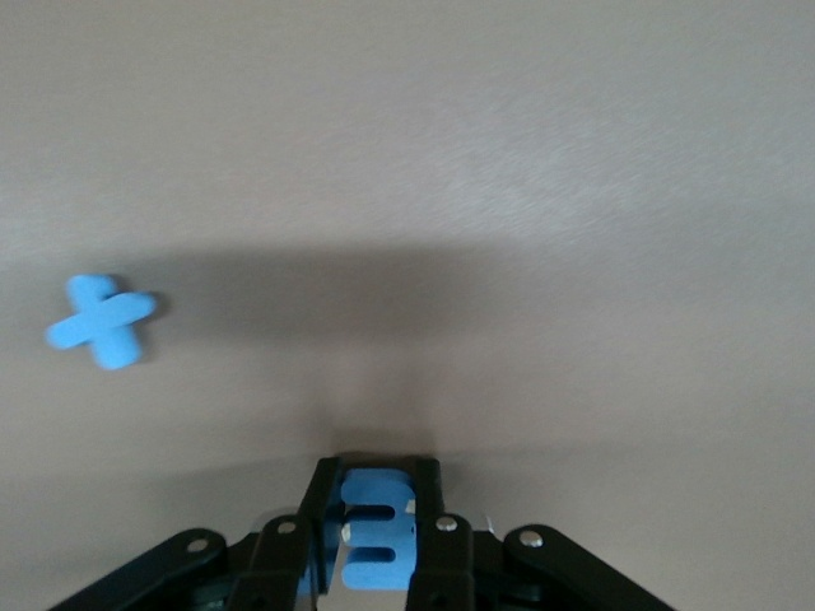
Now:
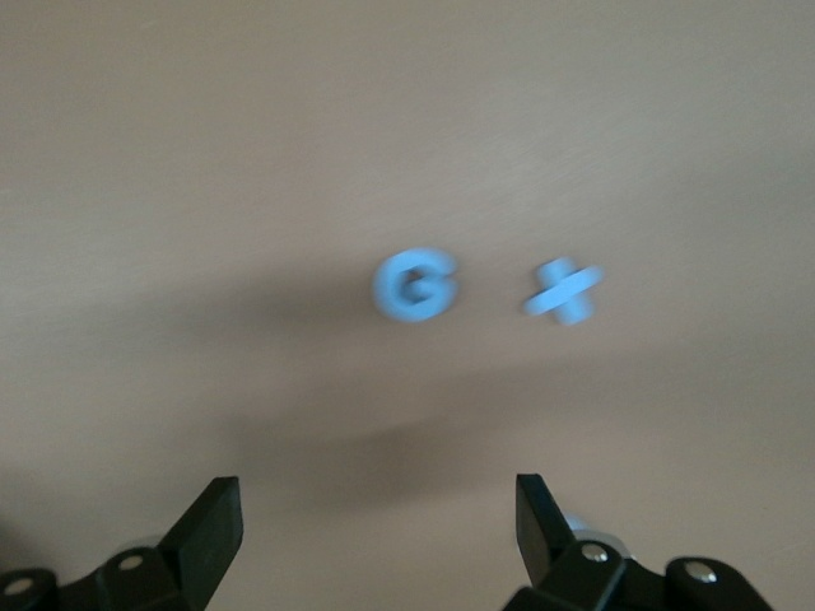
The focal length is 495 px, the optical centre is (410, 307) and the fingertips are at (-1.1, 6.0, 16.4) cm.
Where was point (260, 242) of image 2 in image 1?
out of view
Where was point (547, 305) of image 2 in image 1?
[67, 339]
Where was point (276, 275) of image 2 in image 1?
out of view
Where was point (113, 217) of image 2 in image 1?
out of view
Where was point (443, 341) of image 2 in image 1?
out of view
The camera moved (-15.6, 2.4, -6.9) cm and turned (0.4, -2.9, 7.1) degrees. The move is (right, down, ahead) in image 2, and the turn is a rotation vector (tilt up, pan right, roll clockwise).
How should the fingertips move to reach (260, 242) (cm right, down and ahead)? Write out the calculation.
In image 1: out of view, so can't triangulate
Depth ≈ 22.6 cm
Right of the camera = (x - centre x) · depth / focal length = (260 - 410) · 22.6 / 495 = -6.8 cm
Down from the camera = (y - centre y) · depth / focal length = (242 - 307) · 22.6 / 495 = -3.0 cm
From the fingertips = (right, down, depth) - fingertips = (-6.8, -3.0, 22.6) - (-1.1, 6.0, 16.4) = (-5.7, -9.0, 6.2) cm
Would closing now pinch that exact spot? no
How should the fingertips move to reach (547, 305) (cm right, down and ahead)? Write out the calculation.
In image 1: (67, 339)
Lens distortion: small
Corrected for the turn = (67, 339) rotated by (-0.4, 2.9, -7.1) degrees = (109, 381)
Shift in x = 109 - 547 = -438 px
Pixels from centre = 109 - 410 = -301 px
Depth = (focal length · move right - pixels from centre · move ahead) / shift = (495 · (-15.6) - (-301) · (-6.9)) / (-438) = (-7722 - 2076.9) / (-438) = -9798.9 / (-438) = 22.4 cm
Right of the camera = (x - centre x) · depth / focal length = (547 - 410) · 22.4 / 495 = 6.2 cm
Down from the camera = (y - centre y) · depth / focal length = (305 - 307) · 22.4 / 495 = -0.1 cm
From the fingertips = (right, down, depth) - fingertips = (6.2, -0.1, 22.4) - (-1.1, 6.0, 16.4) = (7.3, -6.1, 6.0) cm
Would closing now pinch that exact spot? no
